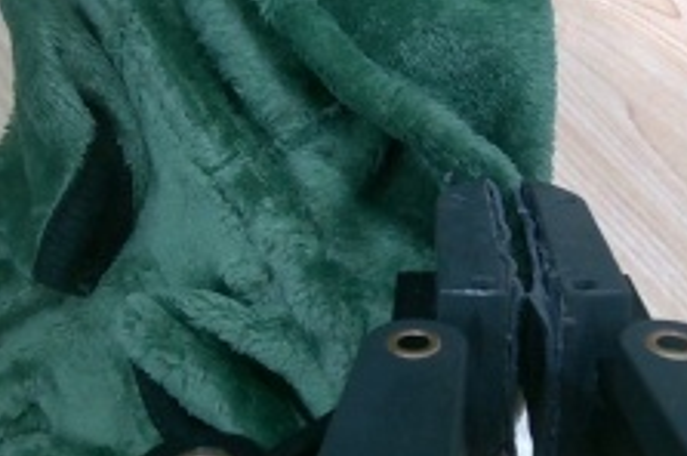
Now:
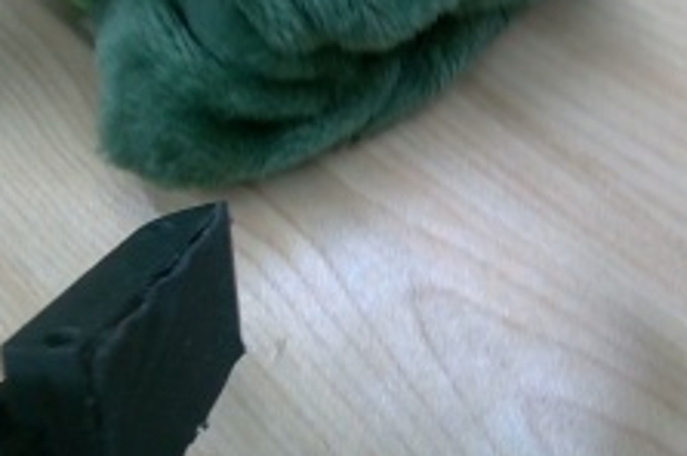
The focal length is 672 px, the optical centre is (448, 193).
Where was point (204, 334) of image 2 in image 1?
on the gripper
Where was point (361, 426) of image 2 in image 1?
out of view
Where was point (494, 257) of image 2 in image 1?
out of view
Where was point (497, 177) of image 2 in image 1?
out of view
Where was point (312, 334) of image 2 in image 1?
out of view
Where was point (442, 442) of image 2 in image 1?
out of view
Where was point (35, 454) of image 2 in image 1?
on the gripper
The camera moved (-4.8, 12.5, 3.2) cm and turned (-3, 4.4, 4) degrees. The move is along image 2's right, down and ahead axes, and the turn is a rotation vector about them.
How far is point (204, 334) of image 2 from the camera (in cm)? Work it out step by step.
Match in image 1: it moves with the camera, so can't triangulate
Estimated depth ≈ 8.2 cm
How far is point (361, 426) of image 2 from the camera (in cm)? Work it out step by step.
Match in image 1: out of view, so can't triangulate
Estimated depth ≈ 11.5 cm
